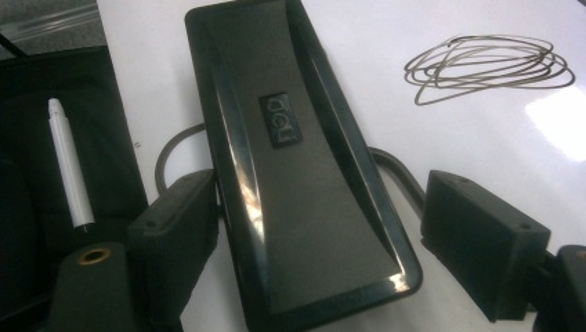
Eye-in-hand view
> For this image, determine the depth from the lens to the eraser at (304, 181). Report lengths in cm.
9.9 centimetres.
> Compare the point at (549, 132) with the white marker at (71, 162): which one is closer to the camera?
The point at (549, 132).
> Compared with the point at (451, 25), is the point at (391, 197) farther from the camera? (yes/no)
No.
